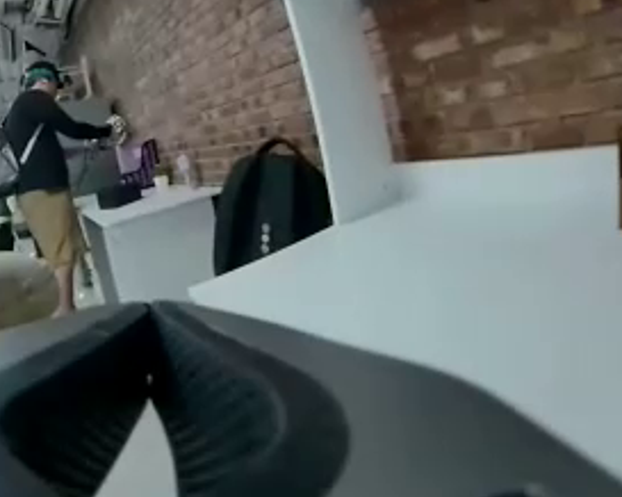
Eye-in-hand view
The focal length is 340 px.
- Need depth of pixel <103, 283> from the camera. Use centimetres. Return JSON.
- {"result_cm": 196}
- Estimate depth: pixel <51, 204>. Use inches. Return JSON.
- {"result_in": 53}
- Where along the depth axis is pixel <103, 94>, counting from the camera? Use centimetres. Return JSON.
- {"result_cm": 239}
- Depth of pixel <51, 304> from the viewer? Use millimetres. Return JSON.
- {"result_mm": 192}
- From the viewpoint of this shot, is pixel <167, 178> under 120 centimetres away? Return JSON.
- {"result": false}
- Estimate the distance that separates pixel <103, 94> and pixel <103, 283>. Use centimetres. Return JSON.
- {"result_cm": 170}
